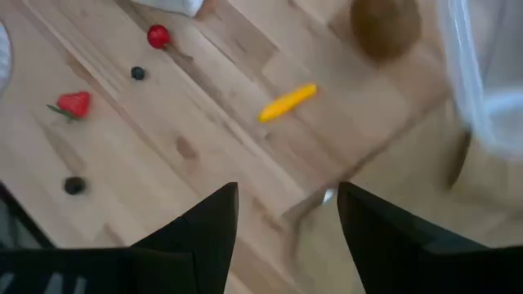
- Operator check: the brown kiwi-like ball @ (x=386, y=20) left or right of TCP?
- Right
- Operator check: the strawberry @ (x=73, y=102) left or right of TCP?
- Left
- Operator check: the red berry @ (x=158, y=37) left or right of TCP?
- Left
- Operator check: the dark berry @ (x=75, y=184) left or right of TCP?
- Left
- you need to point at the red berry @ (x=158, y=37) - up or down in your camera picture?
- Up
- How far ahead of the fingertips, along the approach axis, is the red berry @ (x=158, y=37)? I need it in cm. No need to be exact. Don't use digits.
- Twenty-one centimetres
